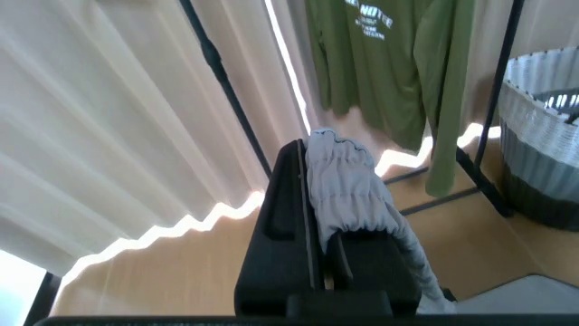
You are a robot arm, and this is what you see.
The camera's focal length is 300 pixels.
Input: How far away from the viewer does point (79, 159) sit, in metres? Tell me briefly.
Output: From where the picture was taken, point (79, 159) is about 1.030m away.
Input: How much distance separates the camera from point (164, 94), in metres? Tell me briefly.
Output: The distance from the camera to point (164, 94) is 0.911m.
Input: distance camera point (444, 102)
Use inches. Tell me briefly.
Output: Point (444, 102) lies at roughly 24.9in from the camera.
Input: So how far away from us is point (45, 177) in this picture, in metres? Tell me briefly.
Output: From where the picture was taken, point (45, 177) is about 1.062m away.
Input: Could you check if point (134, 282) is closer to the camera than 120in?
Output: Yes
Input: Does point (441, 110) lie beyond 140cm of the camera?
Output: No
